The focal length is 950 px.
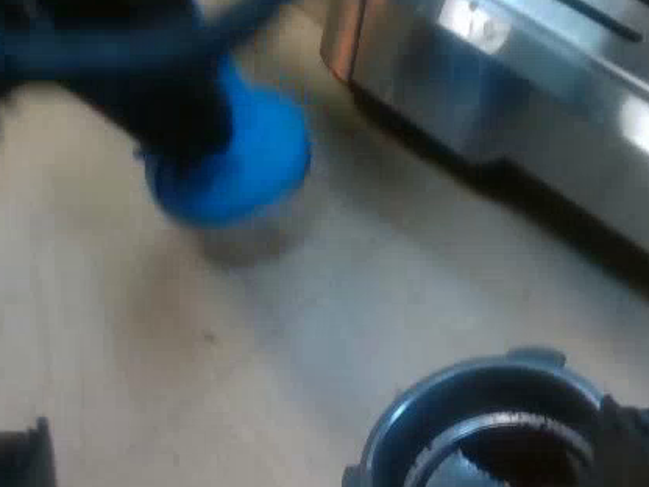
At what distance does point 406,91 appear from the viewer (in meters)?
0.30

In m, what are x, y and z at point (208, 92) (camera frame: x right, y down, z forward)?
(-0.030, -0.038, 0.247)

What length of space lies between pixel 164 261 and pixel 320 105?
0.09m

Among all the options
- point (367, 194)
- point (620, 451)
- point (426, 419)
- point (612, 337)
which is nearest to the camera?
point (620, 451)

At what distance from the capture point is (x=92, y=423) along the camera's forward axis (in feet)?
0.87

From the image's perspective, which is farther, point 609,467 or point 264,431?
point 264,431

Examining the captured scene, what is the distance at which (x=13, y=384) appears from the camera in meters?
0.28

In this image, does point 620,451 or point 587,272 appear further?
point 587,272

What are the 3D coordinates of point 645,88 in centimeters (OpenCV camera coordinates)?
(8.6, -4.1, 26.0)

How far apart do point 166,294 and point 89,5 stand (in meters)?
0.11

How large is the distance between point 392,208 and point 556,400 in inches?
3.90

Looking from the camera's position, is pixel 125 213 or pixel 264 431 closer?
pixel 264 431

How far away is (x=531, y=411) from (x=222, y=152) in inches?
4.39

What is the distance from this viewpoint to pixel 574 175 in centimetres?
27.1

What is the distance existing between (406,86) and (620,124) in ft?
0.24

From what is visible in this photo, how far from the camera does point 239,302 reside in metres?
0.29

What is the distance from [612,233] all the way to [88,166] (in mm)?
175

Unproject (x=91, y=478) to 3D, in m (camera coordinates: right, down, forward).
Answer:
(-0.063, 0.064, 0.256)

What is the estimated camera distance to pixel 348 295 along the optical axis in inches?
11.43

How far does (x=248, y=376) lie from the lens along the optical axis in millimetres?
274

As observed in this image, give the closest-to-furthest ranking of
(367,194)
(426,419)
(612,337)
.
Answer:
1. (426,419)
2. (612,337)
3. (367,194)

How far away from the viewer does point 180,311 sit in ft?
0.95

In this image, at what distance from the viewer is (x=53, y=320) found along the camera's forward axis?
11.41 inches
